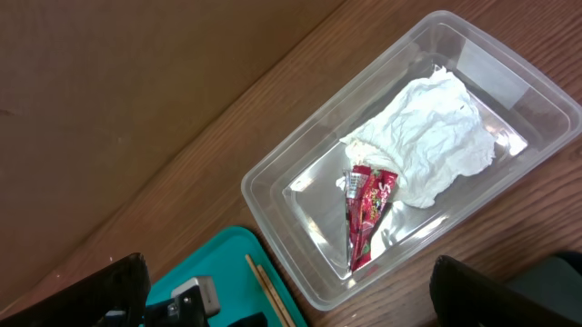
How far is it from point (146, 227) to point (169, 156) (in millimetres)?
145

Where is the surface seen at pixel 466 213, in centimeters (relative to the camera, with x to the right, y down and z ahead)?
(19.3, 5.6, 31.7)

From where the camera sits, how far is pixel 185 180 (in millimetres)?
552

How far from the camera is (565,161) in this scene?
0.337 metres

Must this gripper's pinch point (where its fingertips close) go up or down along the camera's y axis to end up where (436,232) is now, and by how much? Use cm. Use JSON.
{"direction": "down", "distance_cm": 4.6}

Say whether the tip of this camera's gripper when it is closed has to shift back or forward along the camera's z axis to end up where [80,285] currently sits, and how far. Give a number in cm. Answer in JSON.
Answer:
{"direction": "back", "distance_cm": 2.5}

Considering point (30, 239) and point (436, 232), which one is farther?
point (30, 239)

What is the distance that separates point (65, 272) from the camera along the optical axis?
63.5 centimetres

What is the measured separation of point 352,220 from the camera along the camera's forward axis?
1.217 feet

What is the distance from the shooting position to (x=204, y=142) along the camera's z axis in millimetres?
552

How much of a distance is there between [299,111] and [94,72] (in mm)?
288

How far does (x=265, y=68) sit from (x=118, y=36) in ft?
0.781

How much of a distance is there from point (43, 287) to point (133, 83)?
57.5 cm

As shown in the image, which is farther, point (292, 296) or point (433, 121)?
point (292, 296)

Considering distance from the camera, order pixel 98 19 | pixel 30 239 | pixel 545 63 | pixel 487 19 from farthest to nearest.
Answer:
pixel 30 239 > pixel 487 19 > pixel 545 63 > pixel 98 19

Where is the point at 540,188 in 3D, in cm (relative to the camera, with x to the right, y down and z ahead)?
(29.4, 3.1, 34.0)

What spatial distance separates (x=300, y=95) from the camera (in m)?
0.490

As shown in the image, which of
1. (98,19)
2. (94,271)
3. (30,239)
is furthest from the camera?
(94,271)

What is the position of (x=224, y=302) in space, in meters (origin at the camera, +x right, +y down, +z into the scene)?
(-0.103, 0.225, 0.469)

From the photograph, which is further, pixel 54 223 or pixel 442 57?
pixel 54 223

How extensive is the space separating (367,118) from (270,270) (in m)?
0.266

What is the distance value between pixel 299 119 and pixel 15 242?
1.798 ft

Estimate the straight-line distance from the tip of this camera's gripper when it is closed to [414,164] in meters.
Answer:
0.321

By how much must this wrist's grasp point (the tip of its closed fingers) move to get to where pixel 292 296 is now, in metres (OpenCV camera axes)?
(0.006, 0.162, 0.335)

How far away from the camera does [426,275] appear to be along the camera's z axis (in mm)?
369

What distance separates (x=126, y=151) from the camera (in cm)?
49.4

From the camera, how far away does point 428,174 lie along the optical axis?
366 millimetres
